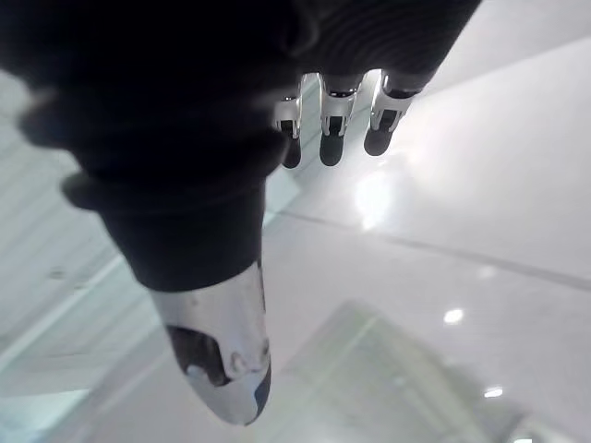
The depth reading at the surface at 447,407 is 23.7 cm.
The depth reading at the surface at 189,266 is 5.5 cm.
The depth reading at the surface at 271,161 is 5.8 cm.
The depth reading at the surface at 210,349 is 6.5 cm.
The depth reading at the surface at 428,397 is 25.2 cm.
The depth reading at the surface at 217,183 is 5.0 cm.
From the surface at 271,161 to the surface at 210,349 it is 4.5 cm.
